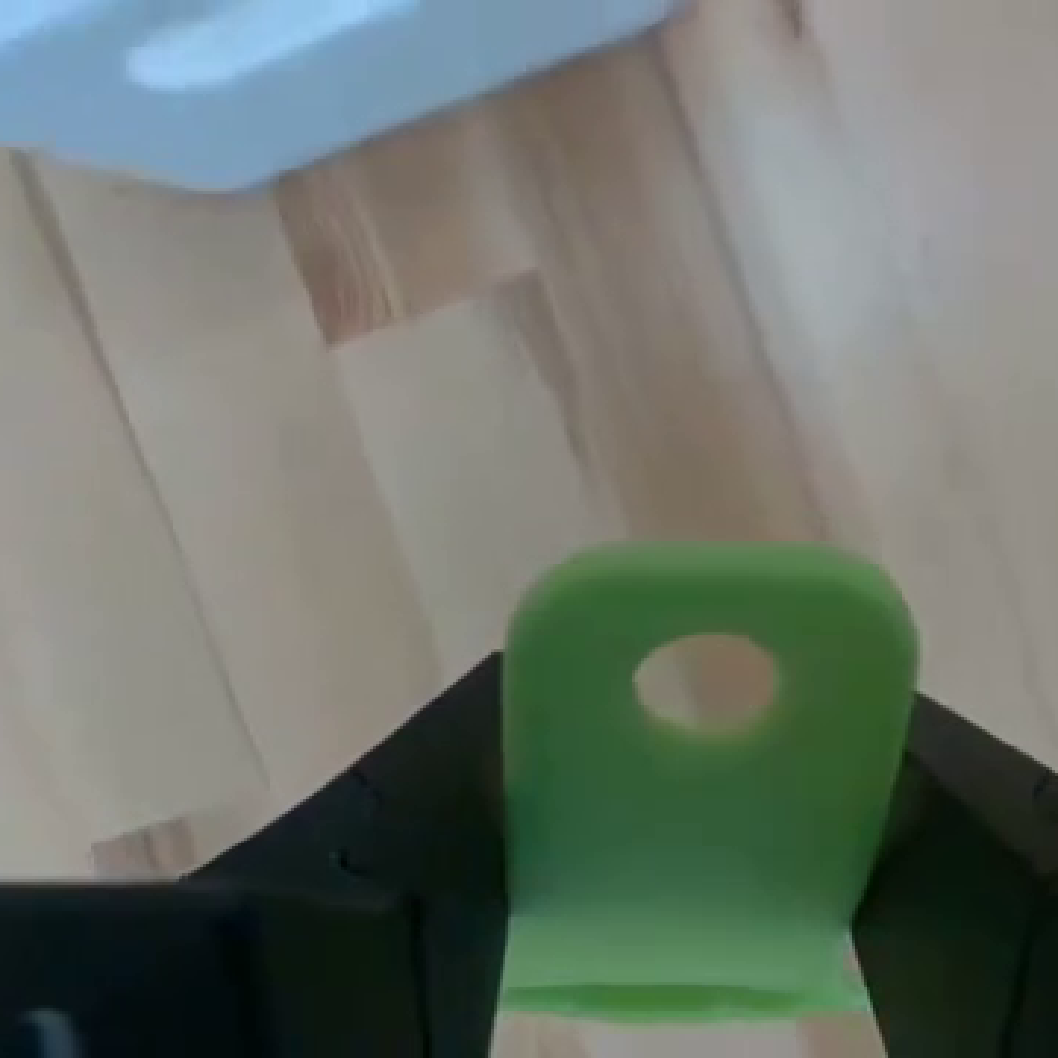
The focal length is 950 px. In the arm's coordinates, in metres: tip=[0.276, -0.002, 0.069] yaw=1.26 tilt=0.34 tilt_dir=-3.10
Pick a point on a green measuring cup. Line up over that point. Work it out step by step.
Green measuring cup: pixel (706, 771)
Where the gripper would land: (660, 694)
Offset right in the picture ≈ 0.004 m
Offset up in the picture ≈ -0.001 m
Picture right, in the arm's axes = (cos(yaw), sin(yaw)) = (cos(1.26), sin(1.26)) = (0.306, 0.952)
Picture up, in the arm's axes = (-sin(yaw), cos(yaw)) = (-0.952, 0.306)
Move = offset right × picture right + offset up × picture up = 0.004 × (0.306, 0.952) + (-0.001) × (-0.952, 0.306) = (0.002, 0.004) m
New position = tip + move = (0.276, -0.002) + (0.002, 0.004) = (0.278, 0.002) m
Distance to move = √(0.002² + 0.004²) = 0.004 m
Already lined up (within 0.02 m)? 0.004 < 0.02, so yes
